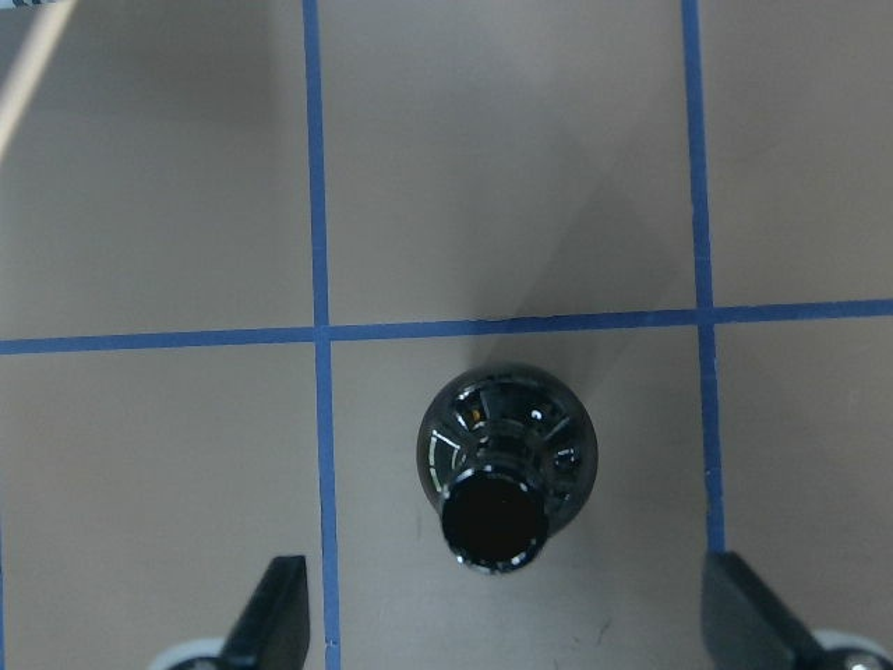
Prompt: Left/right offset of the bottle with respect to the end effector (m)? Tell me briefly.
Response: 0.004 m left to line up with the bottle.

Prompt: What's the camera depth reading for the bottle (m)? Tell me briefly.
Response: 0.158 m.

